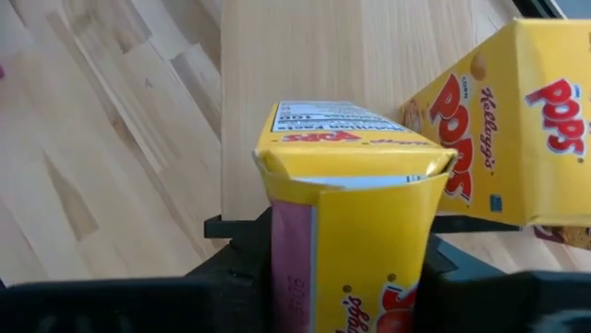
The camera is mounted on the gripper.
Input: how much deeper in the frame is the spot at pixel (315, 59) than the spot at pixel (400, 138)
Output: about 15.6 cm
Input: Please tell me the depth of the spot at pixel (122, 191) as seen from the camera.
Output: about 37.1 cm
Input: Tell me: the yellow cereal box @ (351, 213) or the spot at pixel (390, 36), which is nearer the camera?
Output: the yellow cereal box @ (351, 213)
Input: depth of the spot at pixel (28, 59)
Output: about 37.9 cm
Input: Camera-to-spot at pixel (12, 230) range?
Output: about 36.9 cm
Input: what is distance of the spot at pixel (141, 129) to the camera
Output: about 37.4 cm
